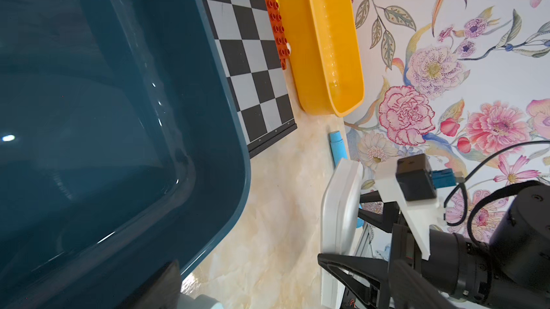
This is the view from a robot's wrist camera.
<question>In gripper-forward terms, how far away is the dark blue bin at pixel (x=114, y=162) from the tips? Give it in metres. Return JSON.</question>
<answer>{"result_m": 0.086}</answer>
<question>how much to nudge the hand left or right for the dark blue bin at pixel (x=114, y=162)
Give it in metres. Return JSON. Count right as positive.</question>
<answer>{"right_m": -0.134}</answer>
